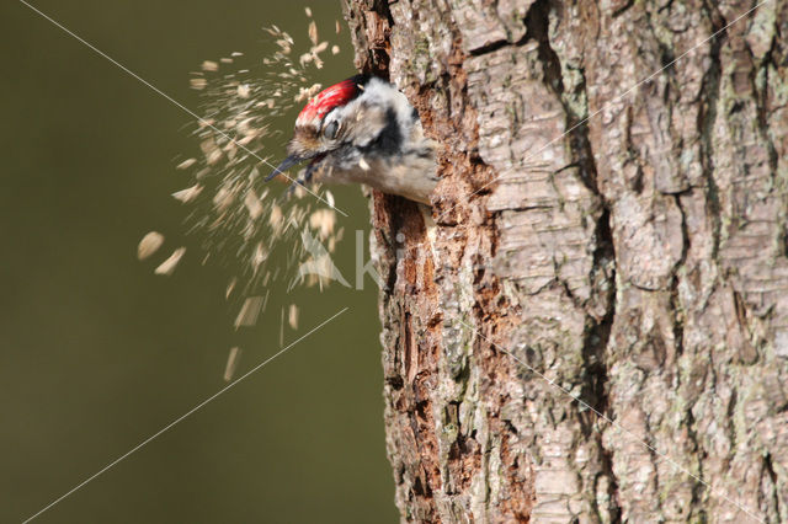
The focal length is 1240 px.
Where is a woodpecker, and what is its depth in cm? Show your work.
Position in the image: (363, 140)
Endpoints: (296, 122), (435, 161)
Size in pixels = √((435 - 296)² + (161 - 122)²) = 144 px
True size ≈ 3.5 cm
Distance from the camera = focal length × true size / size in pixels = 1240 × 3.5 / 144 = 30.1 cm
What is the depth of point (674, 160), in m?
0.22
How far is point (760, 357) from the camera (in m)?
0.22
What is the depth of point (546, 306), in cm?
23.2
